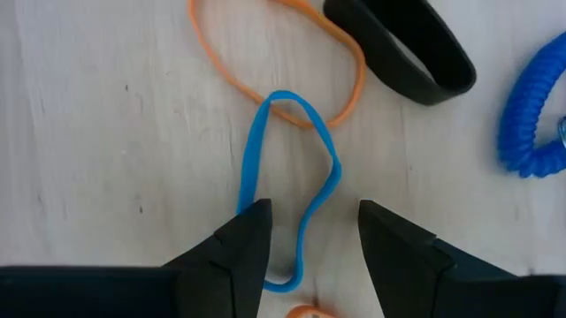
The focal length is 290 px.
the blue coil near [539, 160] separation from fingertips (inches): 3.3
